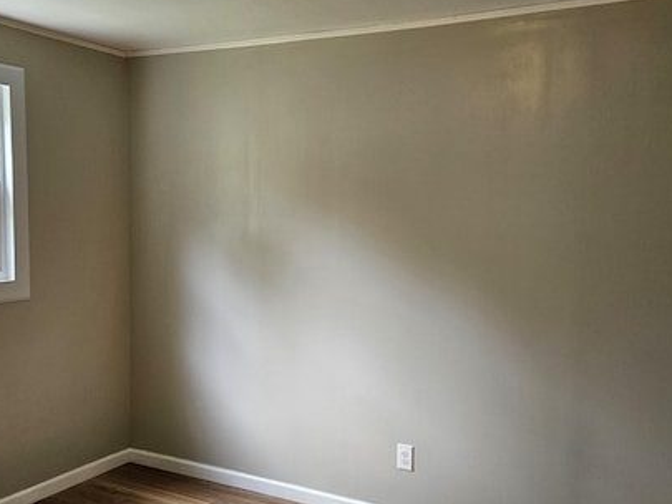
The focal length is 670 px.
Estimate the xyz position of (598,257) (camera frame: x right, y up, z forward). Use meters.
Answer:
(1.08, -0.03, 2.81)

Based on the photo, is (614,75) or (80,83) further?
(80,83)

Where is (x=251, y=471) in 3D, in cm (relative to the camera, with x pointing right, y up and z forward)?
(-47, -122, 369)

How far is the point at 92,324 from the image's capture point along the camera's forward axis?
3.77 meters

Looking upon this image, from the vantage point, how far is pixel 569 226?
2.86m

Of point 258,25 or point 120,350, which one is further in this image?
point 120,350

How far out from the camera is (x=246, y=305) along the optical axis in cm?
365

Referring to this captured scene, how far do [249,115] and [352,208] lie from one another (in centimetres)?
78

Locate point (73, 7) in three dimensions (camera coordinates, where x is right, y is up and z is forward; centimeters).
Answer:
(-115, 107, 296)

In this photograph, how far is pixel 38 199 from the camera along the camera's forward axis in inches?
134

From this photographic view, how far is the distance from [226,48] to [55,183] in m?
1.15

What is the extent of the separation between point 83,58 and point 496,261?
2.43 metres

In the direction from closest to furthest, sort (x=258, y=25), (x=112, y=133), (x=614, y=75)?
1. (x=614, y=75)
2. (x=258, y=25)
3. (x=112, y=133)

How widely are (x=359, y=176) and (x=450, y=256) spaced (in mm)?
598

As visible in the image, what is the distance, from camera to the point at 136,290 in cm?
401

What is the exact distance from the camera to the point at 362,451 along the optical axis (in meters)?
3.37

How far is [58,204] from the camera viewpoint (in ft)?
11.6

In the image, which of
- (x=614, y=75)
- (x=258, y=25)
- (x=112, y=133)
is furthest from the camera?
(x=112, y=133)

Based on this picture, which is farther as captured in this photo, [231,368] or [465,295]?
[231,368]

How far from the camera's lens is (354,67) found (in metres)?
3.29

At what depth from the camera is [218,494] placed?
3.61 m

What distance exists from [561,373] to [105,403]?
2.55 m

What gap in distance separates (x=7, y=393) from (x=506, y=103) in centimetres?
275
